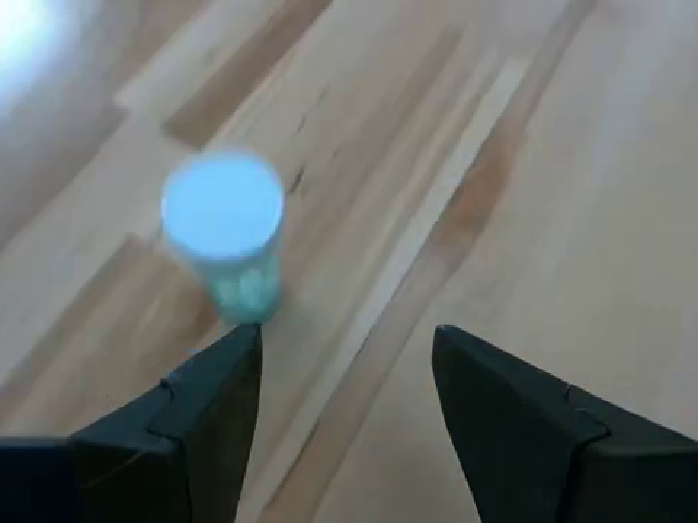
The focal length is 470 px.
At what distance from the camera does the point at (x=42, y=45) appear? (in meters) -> Maybe 0.180 meters.
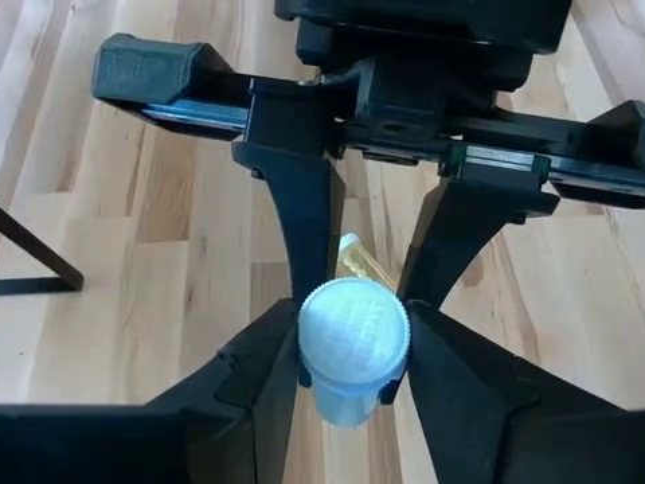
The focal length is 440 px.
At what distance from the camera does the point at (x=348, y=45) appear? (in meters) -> Maybe 0.117 meters.
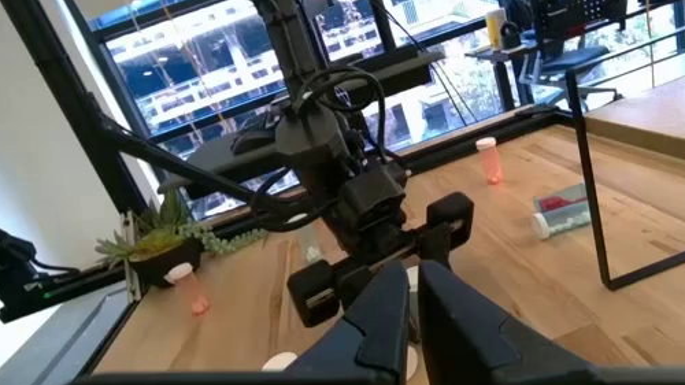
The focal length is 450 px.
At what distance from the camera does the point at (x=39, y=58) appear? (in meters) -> Maybe 0.645 meters.
